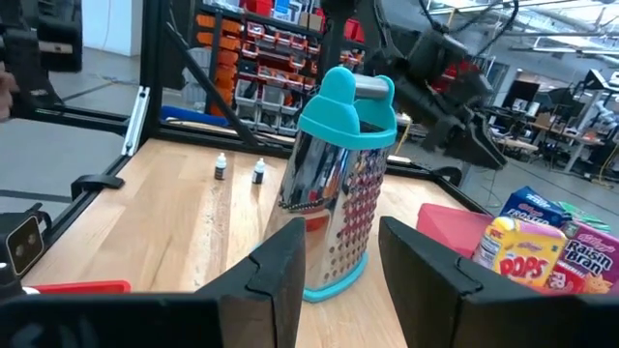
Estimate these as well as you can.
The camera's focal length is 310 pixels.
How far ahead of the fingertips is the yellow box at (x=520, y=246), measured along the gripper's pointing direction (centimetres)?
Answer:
20.3 cm
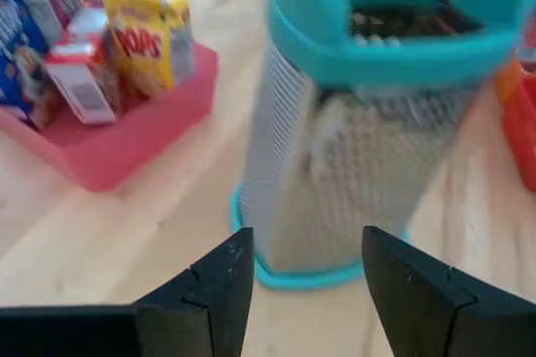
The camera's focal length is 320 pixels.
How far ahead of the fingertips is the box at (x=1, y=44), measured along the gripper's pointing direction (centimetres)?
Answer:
20.6 cm
